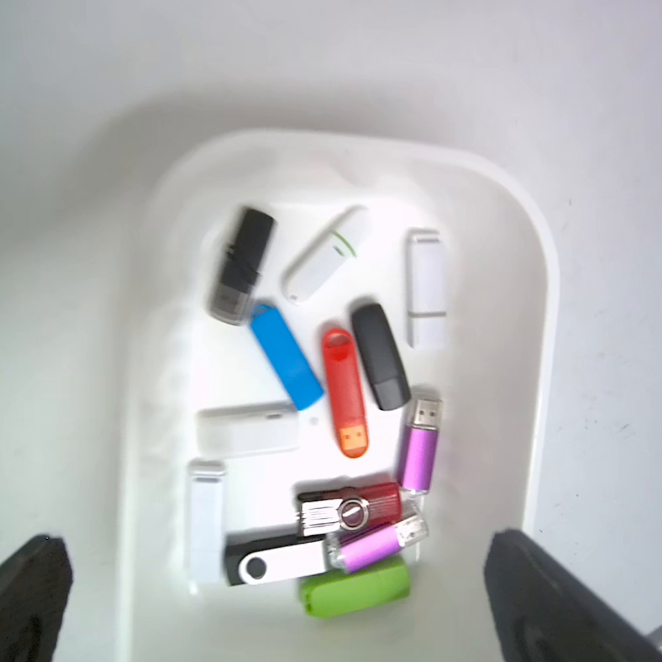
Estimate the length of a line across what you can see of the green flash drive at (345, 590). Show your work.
Physical size ~ 6.1 cm
Edge pixels: (301, 601), (409, 575)
Apparent size = sqrt((409 - 301)**2 + (601 - 575)**2) = 111 px
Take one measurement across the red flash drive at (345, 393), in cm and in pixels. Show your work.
Physical size ~ 6.5 cm
Edge pixels: (336, 329), (354, 457)
Apparent size = sqrt((354 - 336)**2 + (457 - 329)**2) = 129 px
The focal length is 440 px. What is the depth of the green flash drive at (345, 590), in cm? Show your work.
Depth = focal length * physical size / apparent size = 440 * 6.1 / 111 = 24.2 cm
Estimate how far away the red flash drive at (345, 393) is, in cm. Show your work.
Depth = focal length * physical size / apparent size = 440 * 6.5 / 129 = 22.2 cm
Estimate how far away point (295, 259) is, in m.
0.233
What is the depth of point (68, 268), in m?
0.226
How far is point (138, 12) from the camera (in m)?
0.218
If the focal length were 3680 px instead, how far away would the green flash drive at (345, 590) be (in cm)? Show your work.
Depth = focal length * physical size / apparent size = 3680 * 6.1 / 111 = 202.2 cm
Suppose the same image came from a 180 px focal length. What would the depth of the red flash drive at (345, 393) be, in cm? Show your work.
Depth = focal length * physical size / apparent size = 180 * 6.5 / 129 = 9.1 cm
